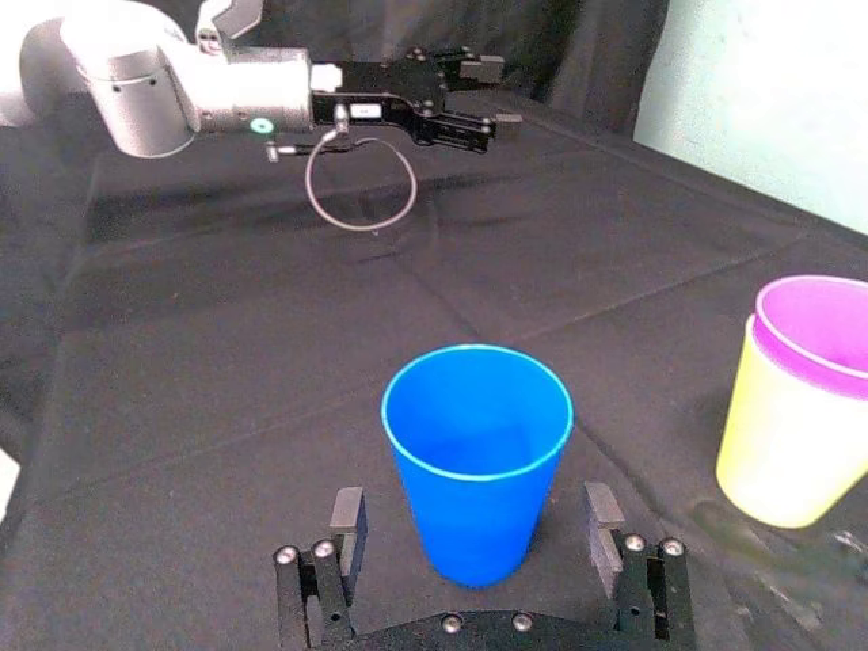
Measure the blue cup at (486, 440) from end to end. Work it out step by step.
Physical span ≈ 8.6 cm
Endpoints: (456, 346), (523, 557)
Span in pixels = √((523 − 456)² + (557 − 346)²) = 221 px
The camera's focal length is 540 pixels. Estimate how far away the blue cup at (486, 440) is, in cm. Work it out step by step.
Distance = focal length × physical span / span in pixels = 540 × 8.6 / 221 = 21.0 cm
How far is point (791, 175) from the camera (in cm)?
74.1
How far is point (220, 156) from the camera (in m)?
0.638
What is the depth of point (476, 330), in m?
0.350
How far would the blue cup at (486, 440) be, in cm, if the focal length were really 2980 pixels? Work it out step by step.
Distance = focal length × physical span / span in pixels = 2980 × 8.6 / 221 = 116.0 cm
